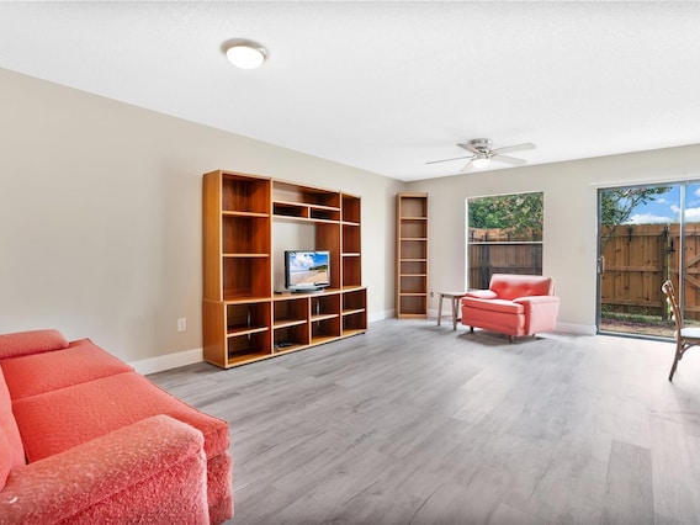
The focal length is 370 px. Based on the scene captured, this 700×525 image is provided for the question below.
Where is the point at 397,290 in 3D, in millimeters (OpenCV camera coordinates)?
(807, 467, 6263)

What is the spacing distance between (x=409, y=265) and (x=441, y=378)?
3445 mm

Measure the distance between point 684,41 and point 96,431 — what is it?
3609 millimetres

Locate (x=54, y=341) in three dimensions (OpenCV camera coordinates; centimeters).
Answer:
(-184, 50, 234)

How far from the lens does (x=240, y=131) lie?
3923mm

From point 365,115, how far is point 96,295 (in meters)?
2.77

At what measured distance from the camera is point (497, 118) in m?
3.47

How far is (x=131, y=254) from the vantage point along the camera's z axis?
127 inches

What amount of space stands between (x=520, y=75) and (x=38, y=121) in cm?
352

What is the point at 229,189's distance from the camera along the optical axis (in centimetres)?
394

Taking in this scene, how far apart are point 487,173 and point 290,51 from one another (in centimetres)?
426

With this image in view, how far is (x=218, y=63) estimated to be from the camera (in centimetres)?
252

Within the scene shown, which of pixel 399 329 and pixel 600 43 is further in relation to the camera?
pixel 399 329

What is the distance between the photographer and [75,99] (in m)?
2.93

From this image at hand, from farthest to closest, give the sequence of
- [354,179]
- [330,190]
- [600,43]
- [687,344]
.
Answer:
[354,179] > [330,190] > [687,344] > [600,43]

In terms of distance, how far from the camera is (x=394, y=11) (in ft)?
6.45

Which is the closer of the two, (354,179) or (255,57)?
(255,57)

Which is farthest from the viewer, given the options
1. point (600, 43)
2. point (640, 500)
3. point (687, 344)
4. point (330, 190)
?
point (330, 190)

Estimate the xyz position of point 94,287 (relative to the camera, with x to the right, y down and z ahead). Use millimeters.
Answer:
(-2063, 204, 3032)

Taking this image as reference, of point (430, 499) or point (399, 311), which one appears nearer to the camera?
point (430, 499)

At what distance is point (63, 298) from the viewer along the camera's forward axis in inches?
113

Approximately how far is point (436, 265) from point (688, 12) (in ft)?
15.3

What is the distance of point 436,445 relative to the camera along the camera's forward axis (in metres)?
2.09
